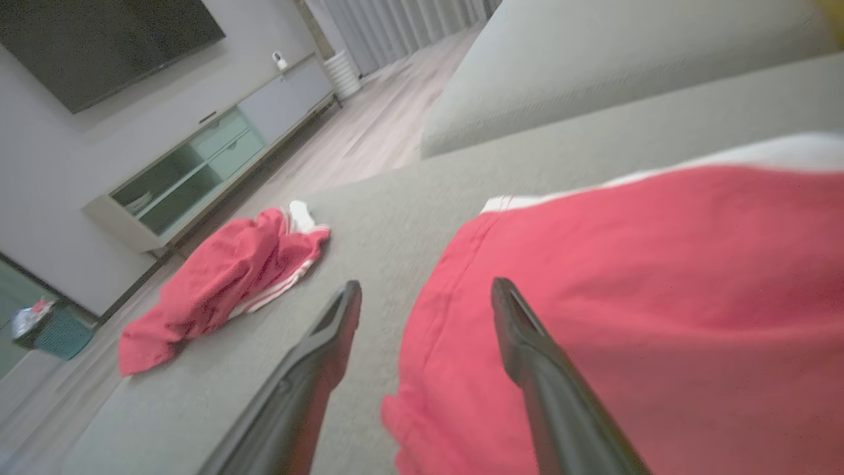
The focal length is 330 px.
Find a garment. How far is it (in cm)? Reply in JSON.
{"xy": [253, 258], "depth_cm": 29.3}
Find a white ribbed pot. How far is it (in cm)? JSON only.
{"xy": [341, 71], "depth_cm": 300.8}
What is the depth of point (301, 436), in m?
0.07
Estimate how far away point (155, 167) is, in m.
1.76
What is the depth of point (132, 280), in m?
1.85
